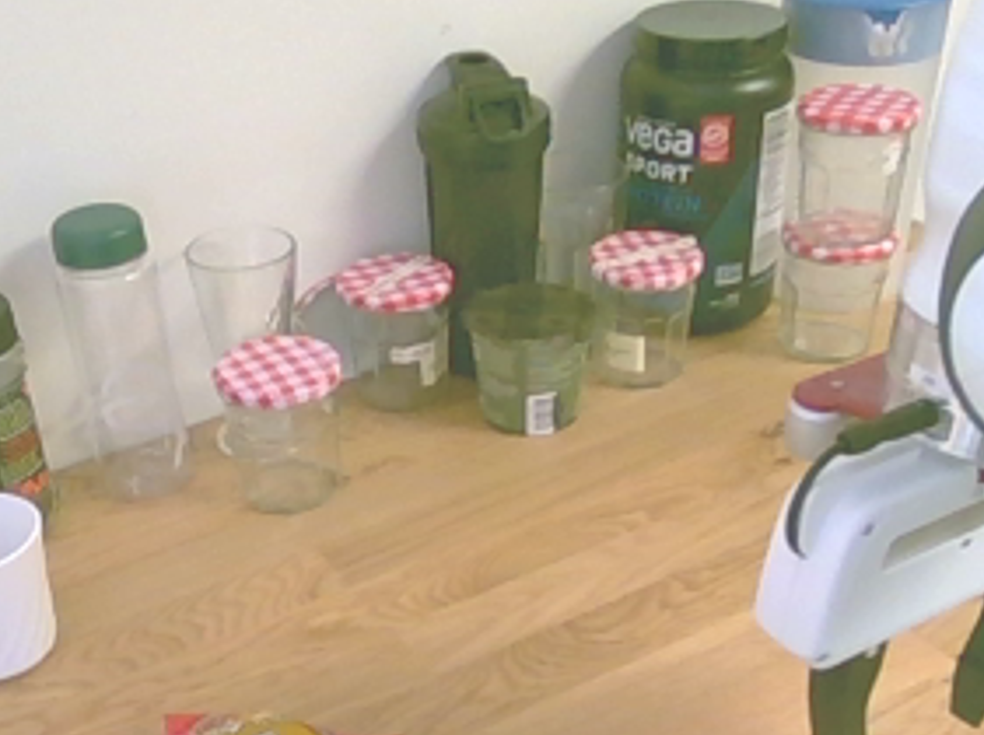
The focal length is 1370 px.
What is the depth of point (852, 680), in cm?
55.7
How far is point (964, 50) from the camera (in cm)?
45.3
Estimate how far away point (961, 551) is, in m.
0.533
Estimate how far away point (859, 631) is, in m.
0.524
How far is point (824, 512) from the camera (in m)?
0.496
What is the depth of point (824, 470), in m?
0.489
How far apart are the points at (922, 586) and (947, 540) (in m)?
0.020
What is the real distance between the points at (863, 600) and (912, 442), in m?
0.061
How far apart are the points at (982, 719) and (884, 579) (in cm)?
16.4
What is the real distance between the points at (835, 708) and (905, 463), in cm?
12.3
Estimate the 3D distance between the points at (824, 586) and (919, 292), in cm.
11.1
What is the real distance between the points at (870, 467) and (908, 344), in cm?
4.8
